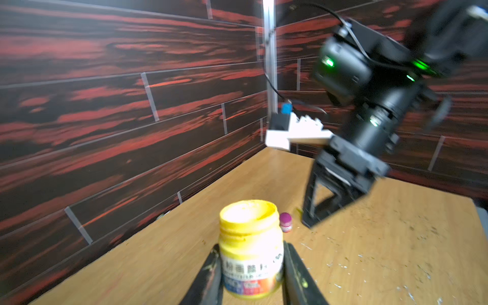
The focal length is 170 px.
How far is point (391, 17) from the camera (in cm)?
46.3
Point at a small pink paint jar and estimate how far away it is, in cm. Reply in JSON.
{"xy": [287, 225], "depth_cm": 41.6}
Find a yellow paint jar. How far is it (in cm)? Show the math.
Position in the image: (251, 234)
Edge pixels: (220, 251), (283, 248)
Size in the image = sqrt((283 - 220)^2 + (251 - 248)^2) = 63 px
Physical size ≈ 2.9 cm
Distance = focal length * physical size / size in the image = 170 * 2.9 / 63 = 7.8 cm
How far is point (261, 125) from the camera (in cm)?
81.7
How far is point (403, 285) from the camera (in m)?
0.311
